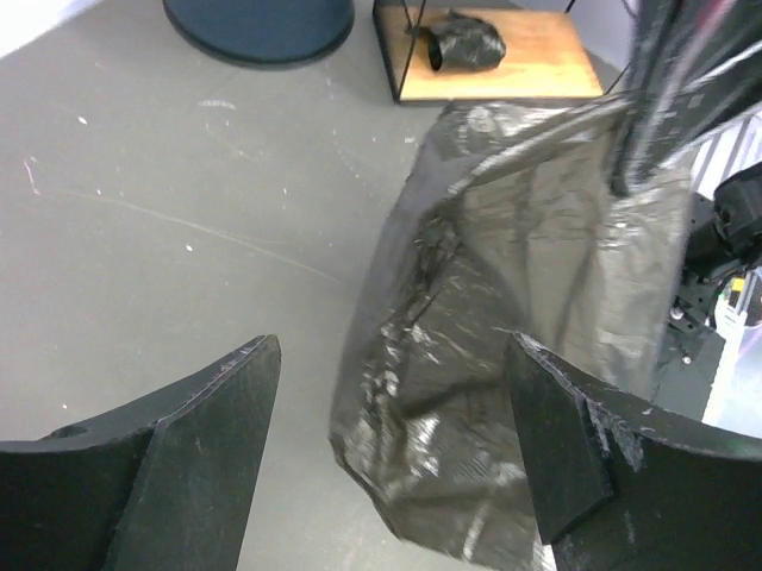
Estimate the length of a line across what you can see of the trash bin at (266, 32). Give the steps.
True span ~ 20.0 cm
Opposite edges: (180, 32), (349, 32)
Span in the image = 349 - 180 = 169 px
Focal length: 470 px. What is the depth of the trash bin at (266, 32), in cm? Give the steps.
Distance from the camera = focal length * true span / span in the image = 470 * 20.0 / 169 = 55.6 cm
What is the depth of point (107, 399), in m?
0.385
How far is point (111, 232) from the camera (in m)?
0.439
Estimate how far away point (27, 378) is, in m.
0.379
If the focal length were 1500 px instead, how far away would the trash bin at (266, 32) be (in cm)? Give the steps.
Distance from the camera = focal length * true span / span in the image = 1500 * 20.0 / 169 = 177.5 cm
